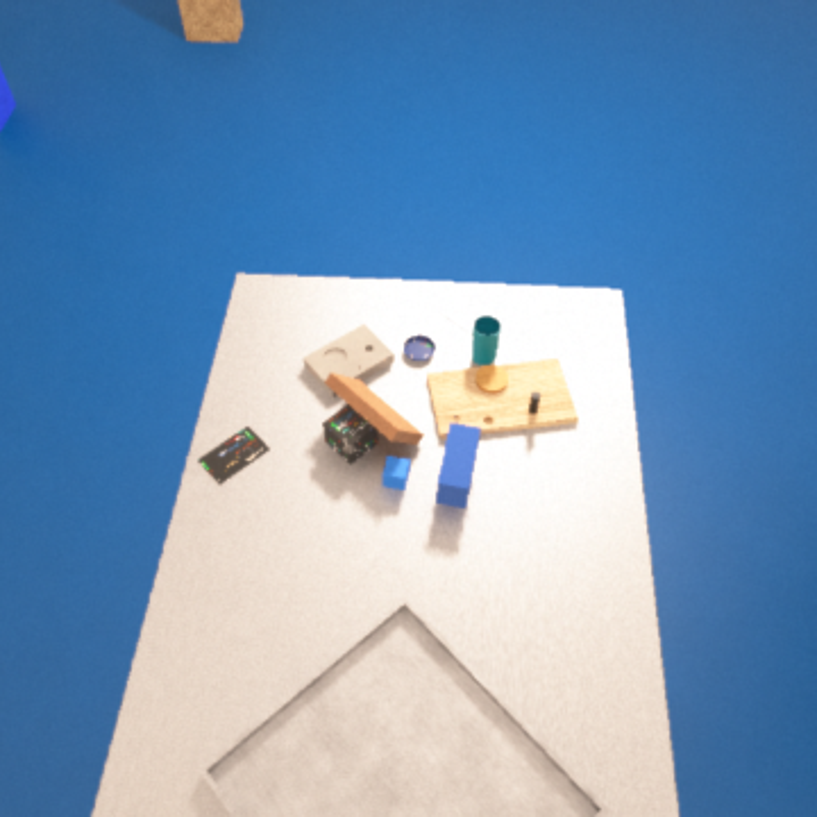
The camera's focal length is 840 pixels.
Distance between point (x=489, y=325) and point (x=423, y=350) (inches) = 4.1
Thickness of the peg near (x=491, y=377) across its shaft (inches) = 1.8
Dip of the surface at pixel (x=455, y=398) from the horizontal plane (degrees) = 0
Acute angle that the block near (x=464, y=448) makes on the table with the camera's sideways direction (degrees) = 78
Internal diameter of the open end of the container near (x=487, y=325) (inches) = 1.5
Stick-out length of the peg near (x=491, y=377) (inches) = 0.3
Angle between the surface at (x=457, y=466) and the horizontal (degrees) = 1
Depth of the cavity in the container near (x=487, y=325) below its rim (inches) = 2.3
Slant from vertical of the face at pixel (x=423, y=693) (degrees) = 90
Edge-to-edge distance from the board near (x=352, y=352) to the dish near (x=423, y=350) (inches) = 0.6
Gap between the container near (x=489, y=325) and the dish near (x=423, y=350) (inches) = 2.0
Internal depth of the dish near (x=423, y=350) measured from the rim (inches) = 0.3
